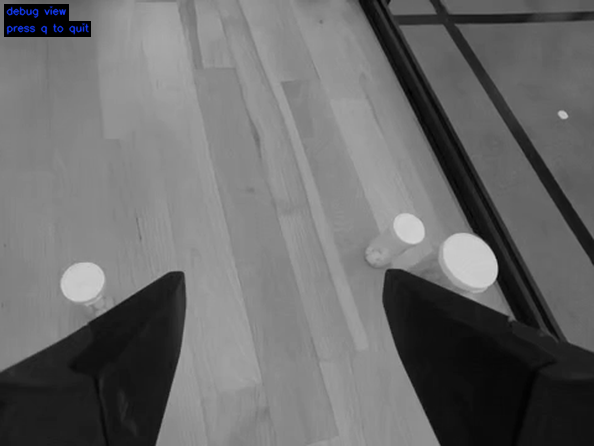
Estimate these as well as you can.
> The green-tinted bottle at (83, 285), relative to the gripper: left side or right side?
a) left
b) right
a
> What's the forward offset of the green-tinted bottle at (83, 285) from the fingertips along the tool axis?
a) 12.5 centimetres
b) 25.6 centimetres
a
